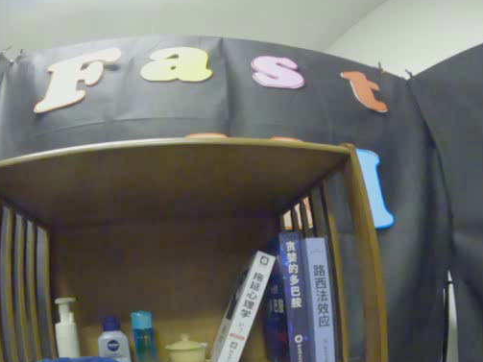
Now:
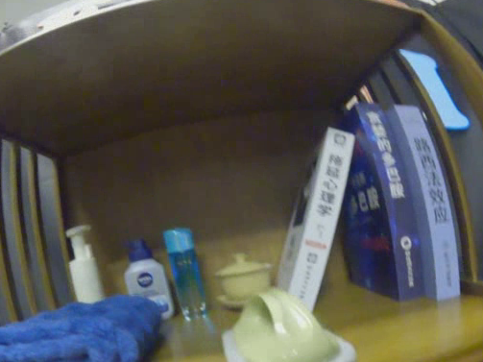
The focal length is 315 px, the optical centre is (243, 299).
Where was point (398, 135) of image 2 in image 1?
[304, 261]
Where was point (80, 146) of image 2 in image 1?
[70, 224]
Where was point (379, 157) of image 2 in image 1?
[288, 278]
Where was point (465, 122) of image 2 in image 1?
[391, 221]
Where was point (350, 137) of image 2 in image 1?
[271, 259]
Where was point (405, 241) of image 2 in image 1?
[298, 337]
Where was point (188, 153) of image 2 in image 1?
[155, 247]
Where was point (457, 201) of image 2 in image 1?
[338, 310]
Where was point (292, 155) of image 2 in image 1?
[235, 257]
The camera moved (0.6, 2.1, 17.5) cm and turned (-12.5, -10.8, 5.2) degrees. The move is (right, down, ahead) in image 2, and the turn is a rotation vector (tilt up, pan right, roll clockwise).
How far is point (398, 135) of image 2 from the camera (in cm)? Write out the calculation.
In image 1: (304, 261)
Lens distortion: too large to triangulate
Depth ≈ 27.0 cm
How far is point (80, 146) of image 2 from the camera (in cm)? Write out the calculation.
In image 1: (70, 224)
Lens distortion: too large to triangulate
Depth ≈ 44.2 cm
